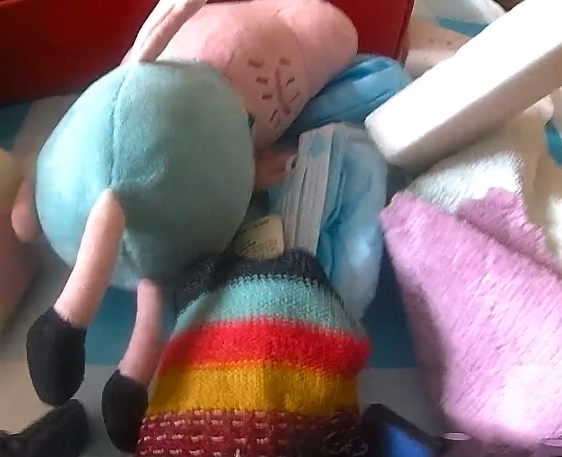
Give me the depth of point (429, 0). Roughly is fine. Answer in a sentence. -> The estimated depth of point (429, 0) from the camera is 0.35 meters.
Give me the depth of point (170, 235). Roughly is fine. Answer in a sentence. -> The estimated depth of point (170, 235) from the camera is 0.13 meters.
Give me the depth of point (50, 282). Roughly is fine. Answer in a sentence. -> The estimated depth of point (50, 282) from the camera is 0.16 meters.
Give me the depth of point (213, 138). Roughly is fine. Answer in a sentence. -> The estimated depth of point (213, 138) from the camera is 0.13 meters.
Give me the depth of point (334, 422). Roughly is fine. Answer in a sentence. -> The estimated depth of point (334, 422) from the camera is 0.11 meters.
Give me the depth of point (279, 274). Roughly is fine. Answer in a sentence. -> The estimated depth of point (279, 274) from the camera is 0.12 meters.
